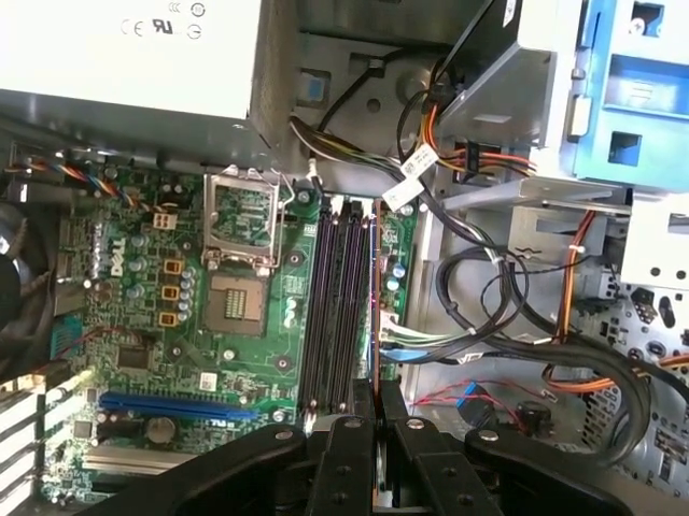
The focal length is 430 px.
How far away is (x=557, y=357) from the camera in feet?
0.82

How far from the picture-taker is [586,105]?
147 mm

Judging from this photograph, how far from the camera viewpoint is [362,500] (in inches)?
3.05

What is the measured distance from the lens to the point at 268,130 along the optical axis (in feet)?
0.65

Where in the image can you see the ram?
(375, 301)

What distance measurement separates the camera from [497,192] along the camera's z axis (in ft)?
0.61

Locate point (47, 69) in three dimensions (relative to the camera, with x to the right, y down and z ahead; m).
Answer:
(-0.103, -0.067, 0.145)

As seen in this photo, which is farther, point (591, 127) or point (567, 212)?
point (567, 212)

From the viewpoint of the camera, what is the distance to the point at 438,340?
0.25 meters

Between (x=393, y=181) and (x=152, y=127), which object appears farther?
(x=393, y=181)

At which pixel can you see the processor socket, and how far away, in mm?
(238,305), 298 mm

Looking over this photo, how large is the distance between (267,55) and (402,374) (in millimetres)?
234

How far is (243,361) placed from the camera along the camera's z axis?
0.30 m

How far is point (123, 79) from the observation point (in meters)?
0.15

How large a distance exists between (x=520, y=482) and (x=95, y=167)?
306 millimetres

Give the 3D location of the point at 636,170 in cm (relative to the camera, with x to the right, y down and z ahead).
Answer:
(10.0, -3.2, 14.4)

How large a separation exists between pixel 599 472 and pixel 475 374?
9.68 inches

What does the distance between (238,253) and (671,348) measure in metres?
0.28
